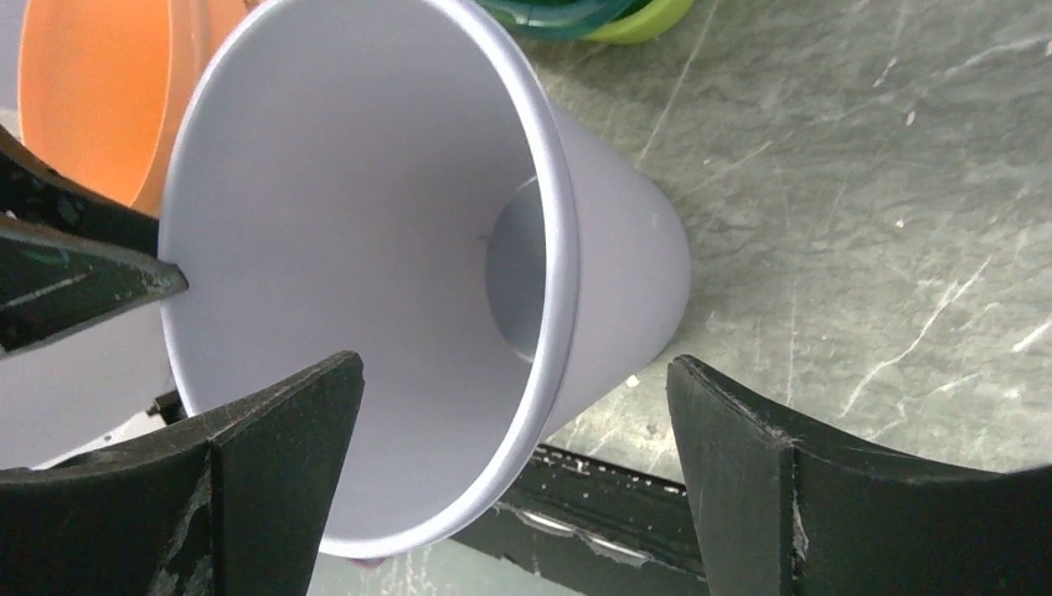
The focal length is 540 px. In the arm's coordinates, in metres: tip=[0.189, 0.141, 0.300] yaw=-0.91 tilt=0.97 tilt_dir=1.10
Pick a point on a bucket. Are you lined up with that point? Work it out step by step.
Bucket: at (407, 222)
Where the gripper would land if lowered vertically: (557, 353)
Gap right in the image ≈ -0.201 m
Gap up in the image ≈ 0.065 m
Image right, in the arm's axes = (cos(yaw), sin(yaw)) = (cos(-0.91), sin(-0.91)) = (0.614, -0.790)
Image up, in the arm's axes = (-sin(yaw), cos(yaw)) = (0.790, 0.614)
Move = gap right * image right + gap up * image up = -0.201 * (0.614, -0.790) + 0.065 * (0.790, 0.614) = (-0.072, 0.199) m
Goal = tip + move = (0.189, 0.141) + (-0.072, 0.199) = (0.117, 0.340) m
Distance to move = sqrt((-0.072)^2 + 0.199^2) = 0.212 m
Lined up (within 0.02 m)? 0.212 >= 0.02, so no
